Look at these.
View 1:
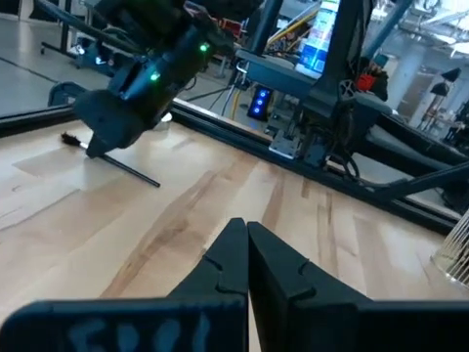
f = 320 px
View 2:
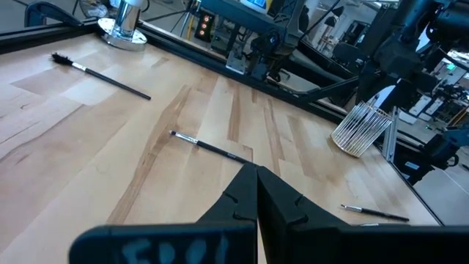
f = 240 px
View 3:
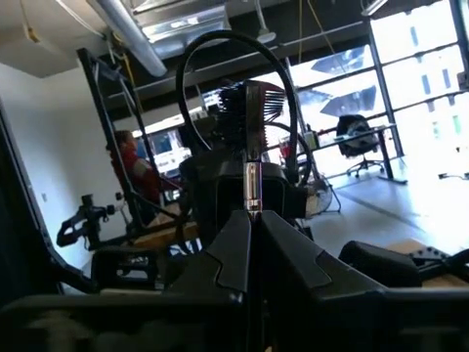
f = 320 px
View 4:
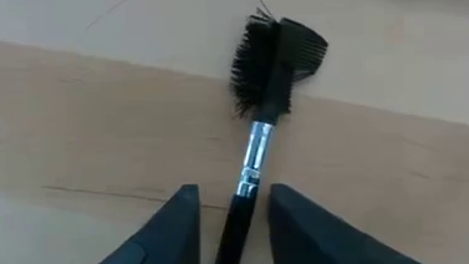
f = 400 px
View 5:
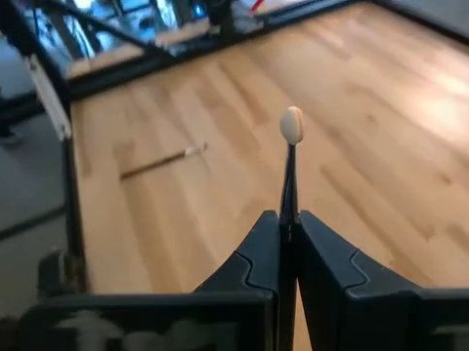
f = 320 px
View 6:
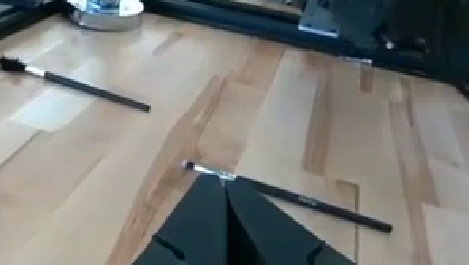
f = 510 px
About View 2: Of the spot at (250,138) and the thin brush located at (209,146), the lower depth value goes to the thin brush located at (209,146).
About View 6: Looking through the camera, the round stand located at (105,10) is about 57 centimeters away.
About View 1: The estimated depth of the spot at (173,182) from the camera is 41 centimeters.
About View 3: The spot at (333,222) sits 340 centimeters from the camera.
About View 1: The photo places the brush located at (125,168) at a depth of 39 centimeters.
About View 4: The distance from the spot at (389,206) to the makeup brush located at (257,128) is 4 centimeters.
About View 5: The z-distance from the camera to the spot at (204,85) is 62 centimeters.
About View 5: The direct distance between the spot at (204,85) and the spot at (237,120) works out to 14 centimeters.
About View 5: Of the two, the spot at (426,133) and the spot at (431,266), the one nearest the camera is the spot at (431,266).
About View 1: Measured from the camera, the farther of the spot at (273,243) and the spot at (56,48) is the spot at (56,48).
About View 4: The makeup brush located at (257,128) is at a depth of 11 centimeters.
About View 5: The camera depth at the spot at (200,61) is 69 centimeters.
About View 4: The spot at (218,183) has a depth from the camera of 11 centimeters.
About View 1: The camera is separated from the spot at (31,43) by 398 centimeters.
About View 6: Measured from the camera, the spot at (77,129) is 38 centimeters away.
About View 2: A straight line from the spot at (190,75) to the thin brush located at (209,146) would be 24 centimeters long.
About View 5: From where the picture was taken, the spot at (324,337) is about 7 centimeters away.
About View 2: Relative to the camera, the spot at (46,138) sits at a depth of 23 centimeters.
